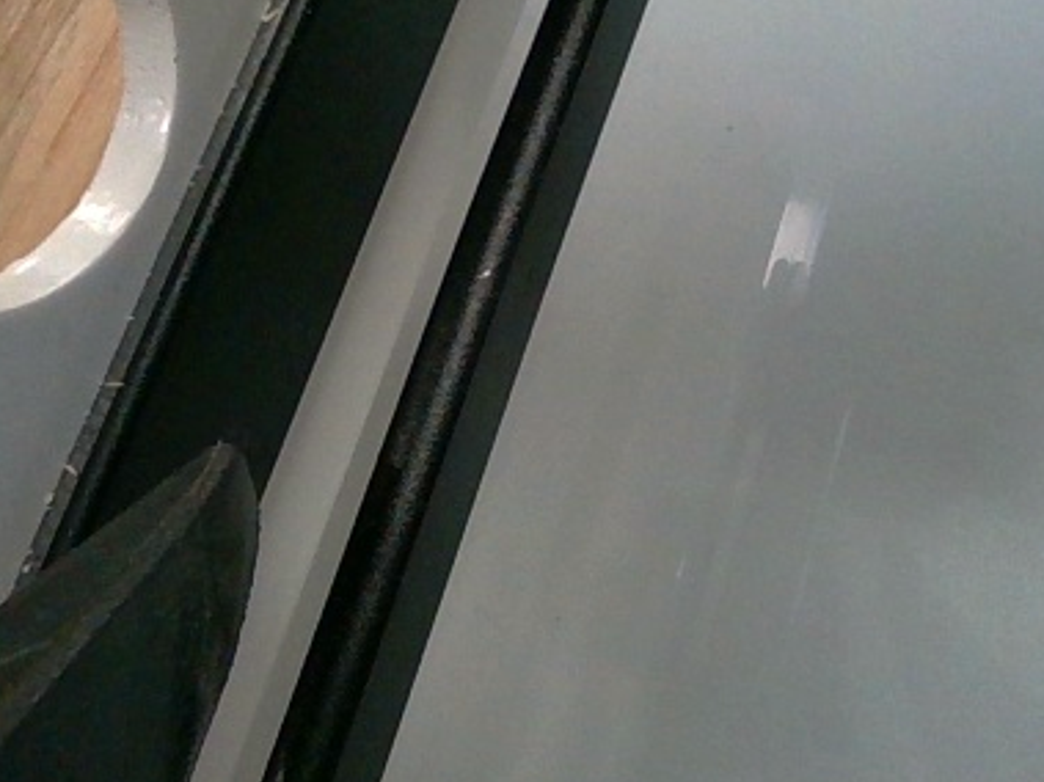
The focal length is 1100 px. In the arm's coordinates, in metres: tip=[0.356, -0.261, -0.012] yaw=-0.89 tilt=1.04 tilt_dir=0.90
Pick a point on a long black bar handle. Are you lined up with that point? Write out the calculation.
Long black bar handle: at (524, 191)
Going straight down, the gripper lands at: (868, 686)
Offset right in the picture ≈ -0.013 m
Offset up in the picture ≈ 0.030 m
Picture right, in the arm's axes = (cos(yaw), sin(yaw)) = (cos(-0.89), sin(-0.89)) = (0.629, -0.777)
Picture up, in the arm's axes = (-sin(yaw), cos(yaw)) = (0.777, 0.629)
Move = offset right × picture right + offset up × picture up = -0.013 × (0.629, -0.777) + 0.030 × (0.777, 0.629) = (0.015, 0.029) m
Target = tip + move = (0.356, -0.261) + (0.015, 0.029) = (0.371, -0.232) m
Distance to move = √(0.015² + 0.029²) = 0.033 m
Lined up (within 0.02 m)? 0.033 ≥ 0.02, so no
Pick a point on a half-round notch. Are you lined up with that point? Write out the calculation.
Half-round notch: at (78, 119)
Going straight down, the gripper lands at: (868, 686)
Offset right in the picture ≈ -0.106 m
Offset up in the picture ≈ 0.076 m
Picture right, in the arm's axes = (cos(yaw), sin(yaw)) = (cos(-0.89), sin(-0.89)) = (0.629, -0.777)
Picture up, in the arm's axes = (-sin(yaw), cos(yaw)) = (0.777, 0.629)
Move = offset right × picture right + offset up × picture up = -0.106 × (0.629, -0.777) + 0.076 × (0.777, 0.629) = (-0.008, 0.130) m
Target = tip + move = (0.356, -0.261) + (-0.008, 0.130) = (0.348, -0.131) m
Distance to move = √((-0.008)² + 0.130²) = 0.130 m
Lined up (within 0.02 m)? 0.130 ≥ 0.02, so no
